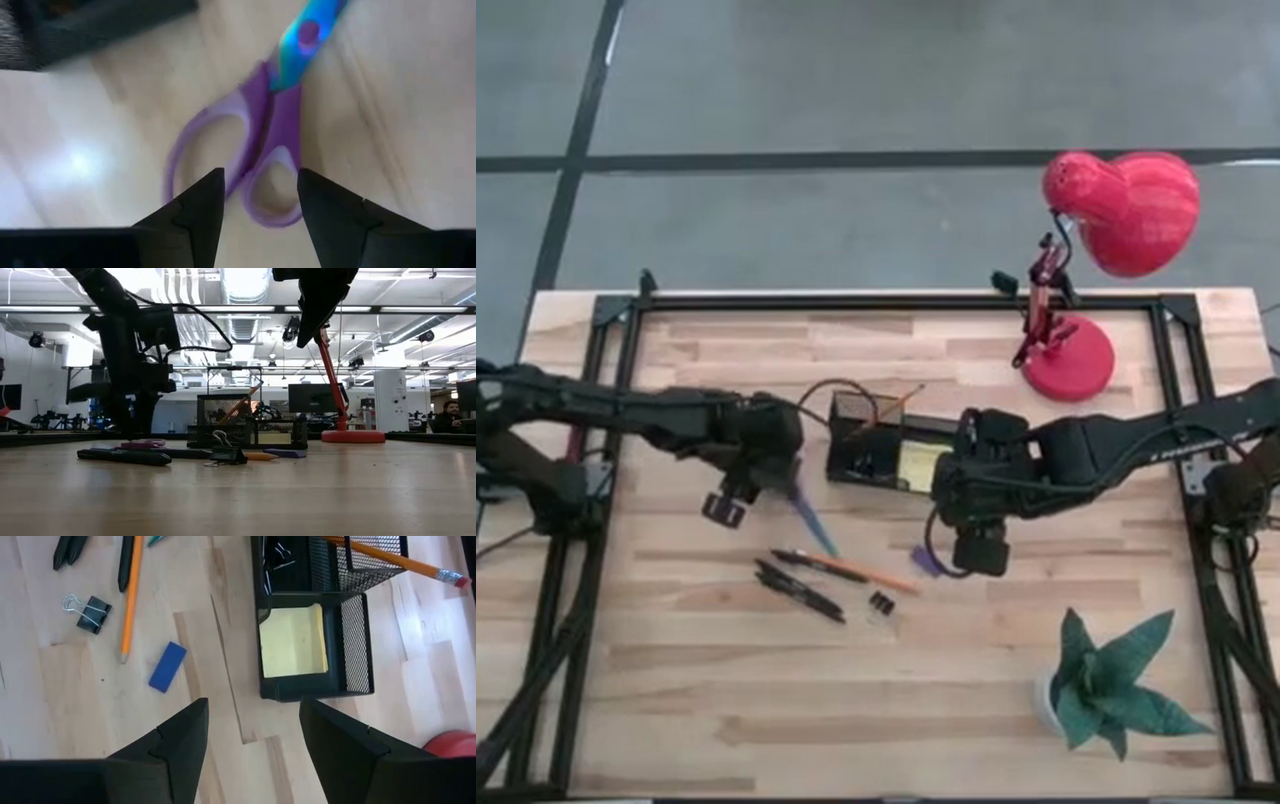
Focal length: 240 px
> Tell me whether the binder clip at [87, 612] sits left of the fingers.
Yes.
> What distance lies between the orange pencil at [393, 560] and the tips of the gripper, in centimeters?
Something like 18.1cm.
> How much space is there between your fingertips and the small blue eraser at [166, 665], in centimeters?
16.1cm in a straight line.
